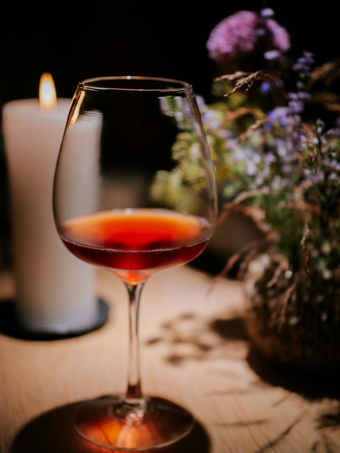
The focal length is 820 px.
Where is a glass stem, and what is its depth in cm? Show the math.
Location: (134, 348)
Opposite edges: (134, 285), (134, 404)
Apparent size = 404 − 285 = 119 px
Actual size ≈ 7.5 cm
Depth = focal length × actual size ÷ apparent size = 820 × 7.5 ÷ 119 = 51.7 cm
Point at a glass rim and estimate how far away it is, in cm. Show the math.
Location: (159, 79)
Opposite edges: (79, 83), (191, 85)
Apparent size = √((191 − 79)² + (85 − 83)²) = 112 px
Actual size ≈ 6.8 cm
Depth = focal length × actual size ÷ apparent size = 820 × 6.8 ÷ 112 = 49.8 cm
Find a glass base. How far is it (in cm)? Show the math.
Location: (132, 423)
Opposite edges: (74, 422), (194, 424)
Apparent size = √((194 − 74)² + (424 − 422)²) = 120 px
Actual size ≈ 7.4 cm
Depth = focal length × actual size ÷ apparent size = 820 × 7.4 ÷ 120 = 50.6 cm
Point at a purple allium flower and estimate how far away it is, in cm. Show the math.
Location: (245, 37)
Opposite edges: (206, 43), (286, 32)
Apparent size = √((286 − 206)² + (43 − 32)²) = 81 px
Actual size ≈ 5.4 cm
Depth = focal length × actual size ÷ apparent size = 820 × 5.4 ÷ 81 = 54.7 cm
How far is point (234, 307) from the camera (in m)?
0.653
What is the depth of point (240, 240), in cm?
68.4
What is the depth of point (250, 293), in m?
0.557
